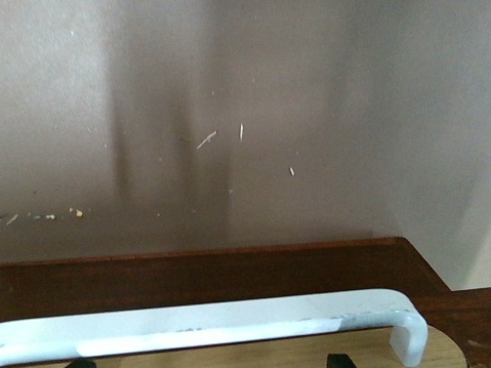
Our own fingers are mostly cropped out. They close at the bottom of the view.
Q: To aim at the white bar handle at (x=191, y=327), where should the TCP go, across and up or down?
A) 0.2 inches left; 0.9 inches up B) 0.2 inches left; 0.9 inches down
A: A
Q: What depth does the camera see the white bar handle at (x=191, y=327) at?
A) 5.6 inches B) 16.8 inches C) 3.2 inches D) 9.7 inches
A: A
